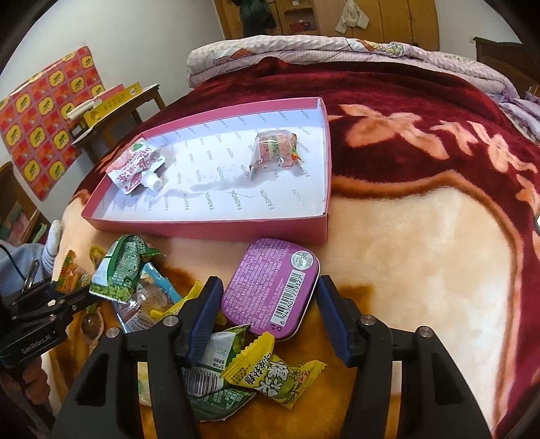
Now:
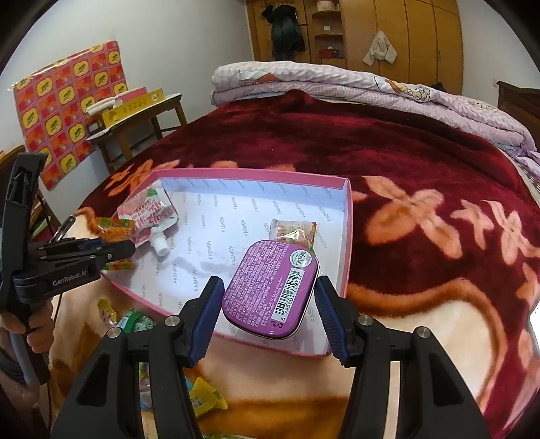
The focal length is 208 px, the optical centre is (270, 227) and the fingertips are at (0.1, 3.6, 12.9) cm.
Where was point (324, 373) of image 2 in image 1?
[327, 258]
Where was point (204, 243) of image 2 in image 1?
[193, 172]
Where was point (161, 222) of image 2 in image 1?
[150, 166]
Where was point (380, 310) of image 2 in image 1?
[374, 194]
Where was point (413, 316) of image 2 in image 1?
[410, 197]
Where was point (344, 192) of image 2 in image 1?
[319, 110]
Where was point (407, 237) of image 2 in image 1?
[389, 141]
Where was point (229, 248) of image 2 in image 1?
[217, 169]
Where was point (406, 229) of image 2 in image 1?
[386, 136]
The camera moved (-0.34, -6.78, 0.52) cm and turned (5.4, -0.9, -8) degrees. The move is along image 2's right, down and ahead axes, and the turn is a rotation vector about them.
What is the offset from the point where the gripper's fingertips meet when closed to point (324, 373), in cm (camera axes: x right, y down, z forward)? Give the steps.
Same point in image 1: (327, 258)
Lens distortion: too large to triangulate
Depth by eye ~ 12.0 cm
Right of the camera ~ 3.9 cm
Down from the camera ~ 10.6 cm
Offset = (right, down, depth) - fingertips = (3.9, 10.6, 12.0) - (0.1, 3.6, 12.9) = (3.8, 7.0, -0.9) cm
Would closing now pinch that exact spot? no
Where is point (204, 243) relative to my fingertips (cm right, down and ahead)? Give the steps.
Same point in image 1: (193, 172)
Lens distortion: too large to triangulate
Depth by eye ~ 21.2 cm
Right of the camera ~ -7.1 cm
Down from the camera ~ 1.7 cm
Offset = (right, down, depth) - fingertips = (-7.1, 1.7, 21.2) - (0.1, 3.6, 12.9) = (-7.2, -1.9, 8.3) cm
Would closing now pinch that exact spot? no
